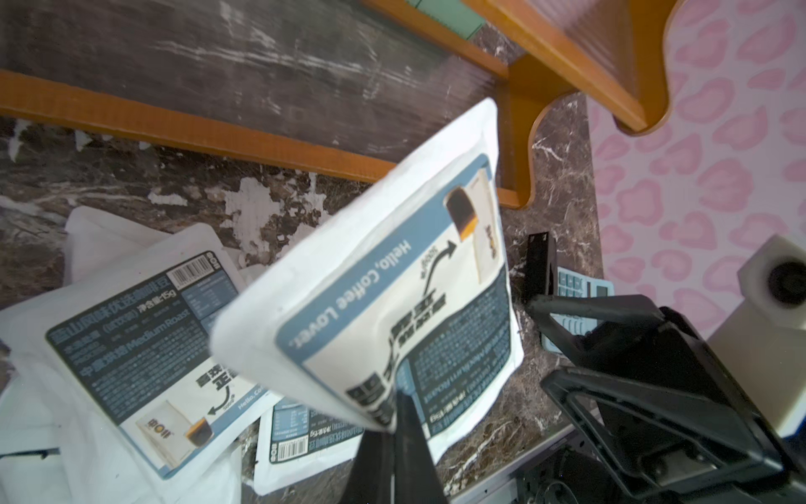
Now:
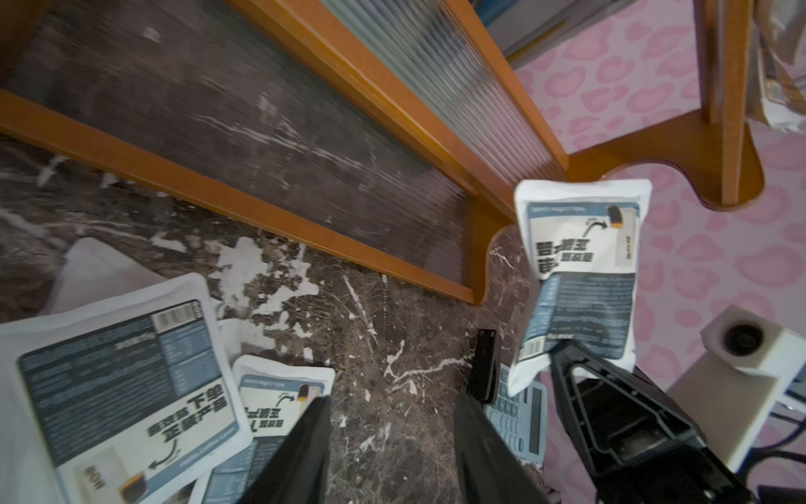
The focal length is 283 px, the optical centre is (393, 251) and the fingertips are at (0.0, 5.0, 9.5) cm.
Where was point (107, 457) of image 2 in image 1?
[165, 409]
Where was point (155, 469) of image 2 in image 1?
[215, 414]
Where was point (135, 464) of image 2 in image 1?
[194, 412]
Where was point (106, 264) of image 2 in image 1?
[110, 231]
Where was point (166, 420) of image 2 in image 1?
[213, 370]
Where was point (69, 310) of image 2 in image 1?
[80, 281]
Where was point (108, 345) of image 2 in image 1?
[131, 308]
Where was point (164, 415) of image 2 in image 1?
[209, 366]
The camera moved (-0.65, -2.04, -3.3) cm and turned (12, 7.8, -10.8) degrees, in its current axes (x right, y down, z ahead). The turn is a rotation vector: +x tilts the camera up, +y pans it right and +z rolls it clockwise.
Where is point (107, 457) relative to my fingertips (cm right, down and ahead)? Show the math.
Same point in image 1: (165, 409)
Lens distortion: small
With the camera's turn undone = (165, 409) rotated by (-12, -7.8, 10.8) degrees = (6, 464)
Parallax in x = 6 - 107 = -101 px
Pixels from centre = 6 - 393 = -387 px
Depth = (focal length * move right - pixels from centre * move ahead) / parallax = (283 * (-0.65) - (-387) * (-3.3)) / (-101) = (-183.95 - 1277.1) / (-101) = -1461.05 / (-101) = 14.5 cm
Right of the camera ≈ -14.8 cm
Down from the camera ≈ 10.0 cm
Offset = (right, down, depth) - fingertips = (-14.8, 10.0, 14.5) - (0.0, 5.0, 9.5) = (-14.8, 5.0, 5.0) cm
Would the fingertips close on that exact spot? no
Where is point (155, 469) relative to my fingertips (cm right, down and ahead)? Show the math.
Same point in image 1: (215, 414)
Lens distortion: small
With the camera's turn undone = (215, 414) rotated by (-12, -7.8, 10.8) degrees = (76, 479)
Parallax in x = 76 - 155 = -79 px
Pixels from centre = 76 - 393 = -317 px
Depth = (focal length * move right - pixels from centre * move ahead) / parallax = (283 * (-0.65) - (-317) * (-3.3)) / (-79) = (-183.95 - 1046.1) / (-79) = -1230.05 / (-79) = 15.6 cm
Right of the camera ≈ -13.2 cm
Down from the camera ≈ 11.3 cm
Offset = (right, down, depth) - fingertips = (-13.2, 11.3, 15.6) - (0.0, 5.0, 9.5) = (-13.2, 6.3, 6.1) cm
Would the fingertips close on that exact spot? no
